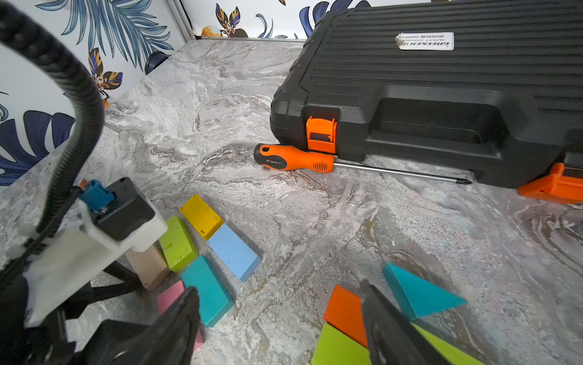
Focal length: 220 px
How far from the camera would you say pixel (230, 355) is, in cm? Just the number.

19.9

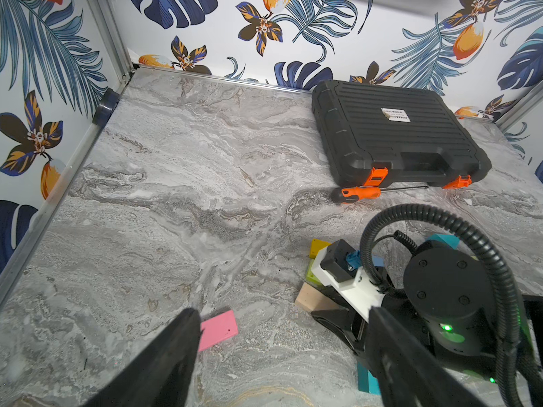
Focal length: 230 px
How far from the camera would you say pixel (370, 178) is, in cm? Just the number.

44.0

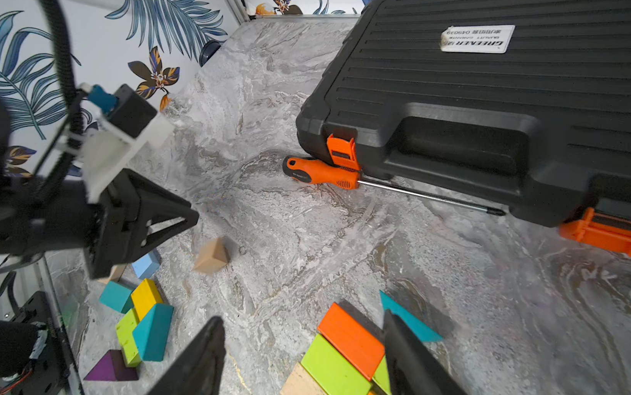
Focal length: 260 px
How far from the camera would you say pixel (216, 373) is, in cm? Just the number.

8.7

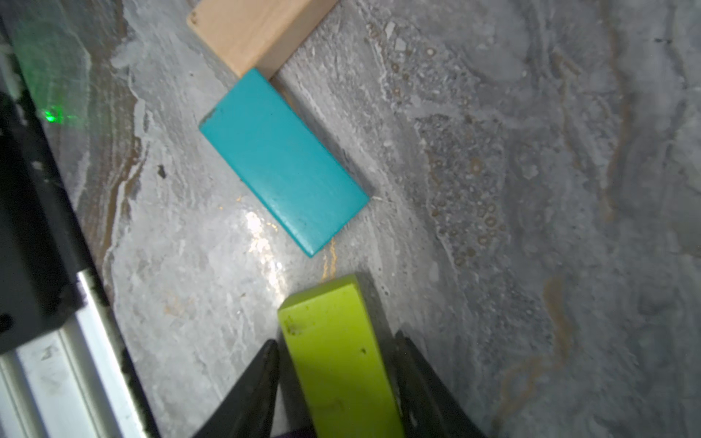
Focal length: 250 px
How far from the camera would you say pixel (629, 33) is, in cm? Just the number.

9.2

